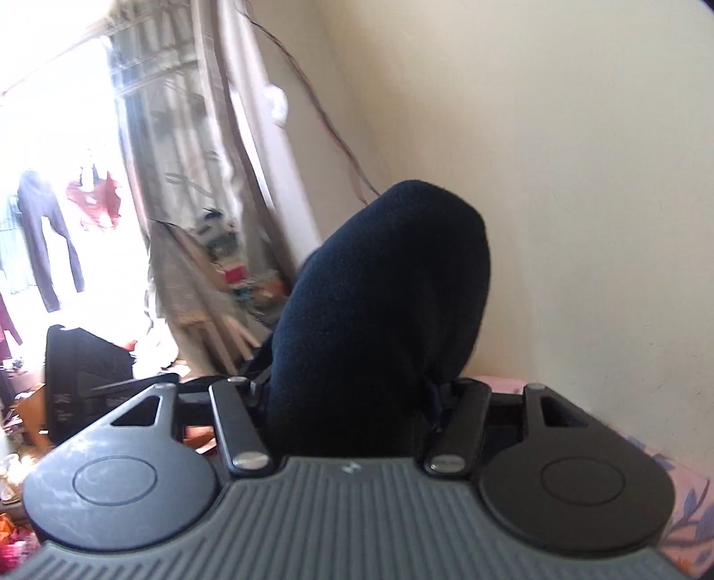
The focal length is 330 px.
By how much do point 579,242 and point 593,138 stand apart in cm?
10.2

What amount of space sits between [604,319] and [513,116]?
219 millimetres

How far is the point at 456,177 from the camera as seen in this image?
411mm

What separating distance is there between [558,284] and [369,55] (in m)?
0.47

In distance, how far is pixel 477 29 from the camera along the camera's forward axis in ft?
0.82

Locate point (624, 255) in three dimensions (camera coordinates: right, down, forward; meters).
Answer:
(0.232, -0.030, 0.211)

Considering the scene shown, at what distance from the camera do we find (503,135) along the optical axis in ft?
0.98

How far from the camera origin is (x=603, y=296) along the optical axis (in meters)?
0.25

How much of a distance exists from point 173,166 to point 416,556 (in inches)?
139.79

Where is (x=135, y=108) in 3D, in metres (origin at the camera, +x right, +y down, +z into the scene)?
(-2.284, -1.927, 2.580)

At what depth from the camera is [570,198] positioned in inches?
9.92

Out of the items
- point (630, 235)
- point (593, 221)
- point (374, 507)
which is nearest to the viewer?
point (374, 507)

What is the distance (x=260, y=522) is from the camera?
1.72 inches

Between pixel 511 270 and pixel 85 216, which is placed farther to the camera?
pixel 85 216

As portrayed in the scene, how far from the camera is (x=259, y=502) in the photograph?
1.90 inches

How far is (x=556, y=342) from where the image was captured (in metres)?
0.33

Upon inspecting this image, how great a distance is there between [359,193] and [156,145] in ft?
10.32

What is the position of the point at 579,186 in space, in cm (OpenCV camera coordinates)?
(20.3, -9.3, 23.7)

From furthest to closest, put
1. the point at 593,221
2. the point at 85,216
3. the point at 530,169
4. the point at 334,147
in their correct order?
1. the point at 85,216
2. the point at 334,147
3. the point at 530,169
4. the point at 593,221

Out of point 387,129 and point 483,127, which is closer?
point 483,127

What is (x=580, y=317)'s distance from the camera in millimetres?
283

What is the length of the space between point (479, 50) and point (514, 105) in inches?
2.94

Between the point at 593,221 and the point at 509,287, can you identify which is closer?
the point at 593,221
